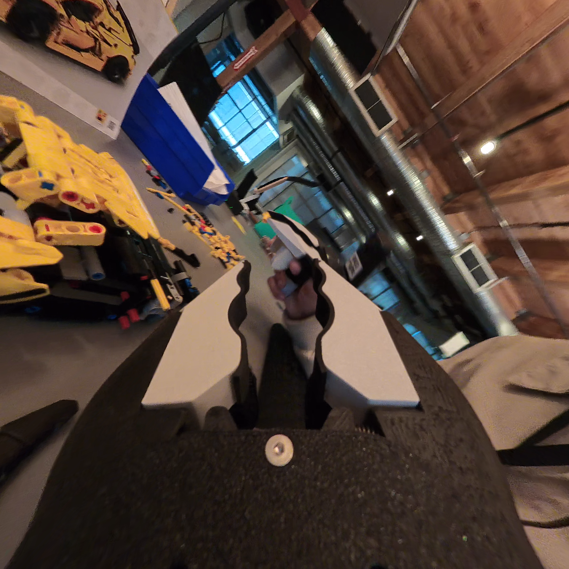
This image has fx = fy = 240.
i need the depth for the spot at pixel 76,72 0.297 metres
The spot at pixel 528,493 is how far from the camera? 0.208 metres
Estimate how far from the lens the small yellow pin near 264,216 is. 0.303 metres
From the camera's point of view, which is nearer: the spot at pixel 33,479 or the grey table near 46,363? The spot at pixel 33,479
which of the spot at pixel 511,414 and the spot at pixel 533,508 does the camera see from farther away The spot at pixel 511,414
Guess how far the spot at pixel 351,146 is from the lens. 4.977 metres
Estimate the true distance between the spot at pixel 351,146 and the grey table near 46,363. 5.868 metres
